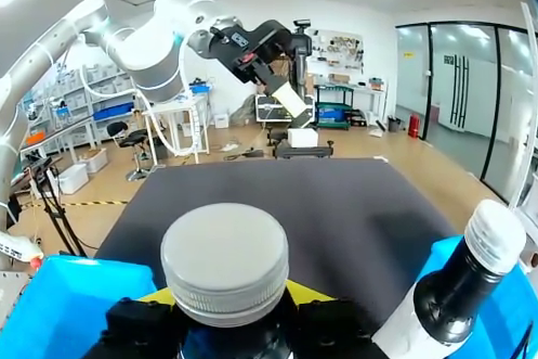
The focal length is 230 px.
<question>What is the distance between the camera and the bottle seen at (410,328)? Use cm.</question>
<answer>Maybe 9.8cm.</answer>
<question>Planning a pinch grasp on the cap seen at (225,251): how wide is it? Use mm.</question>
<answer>roughly 43mm</answer>
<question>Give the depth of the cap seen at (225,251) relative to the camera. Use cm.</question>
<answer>The cap seen at (225,251) sits about 7.5cm away.</answer>
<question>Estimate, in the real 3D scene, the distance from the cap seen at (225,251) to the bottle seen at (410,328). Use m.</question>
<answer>The distance is about 0.129m.</answer>
